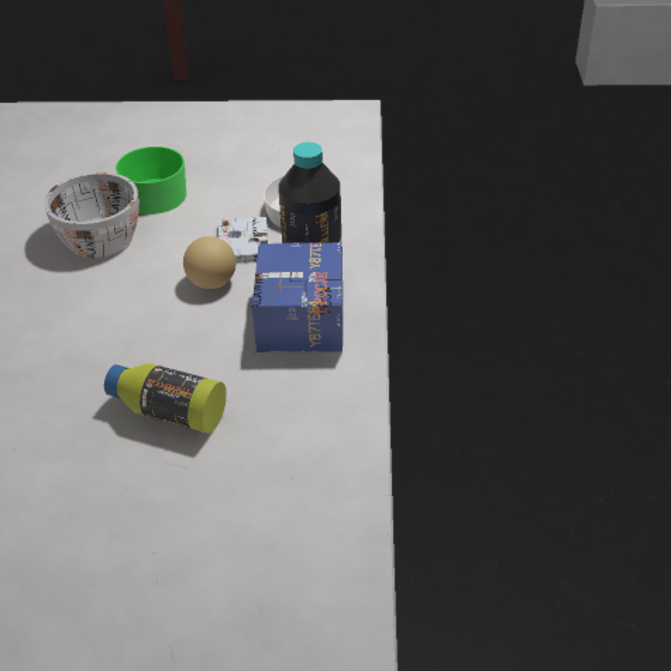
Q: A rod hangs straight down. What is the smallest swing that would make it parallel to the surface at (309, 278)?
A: ~90 deg
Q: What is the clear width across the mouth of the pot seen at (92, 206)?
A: ~0.095 meters
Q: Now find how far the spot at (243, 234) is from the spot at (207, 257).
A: ~0.104 meters
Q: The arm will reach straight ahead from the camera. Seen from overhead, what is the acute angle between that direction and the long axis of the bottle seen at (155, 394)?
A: ~68 deg
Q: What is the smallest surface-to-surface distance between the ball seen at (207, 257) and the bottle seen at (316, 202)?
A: ~0.054 meters
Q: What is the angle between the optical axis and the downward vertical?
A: ~48 deg
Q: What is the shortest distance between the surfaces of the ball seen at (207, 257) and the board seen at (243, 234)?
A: ~0.010 meters
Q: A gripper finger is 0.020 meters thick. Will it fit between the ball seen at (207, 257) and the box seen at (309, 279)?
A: yes
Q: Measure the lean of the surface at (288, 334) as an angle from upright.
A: ~0 deg
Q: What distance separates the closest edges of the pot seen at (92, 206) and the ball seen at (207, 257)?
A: ~0.084 meters
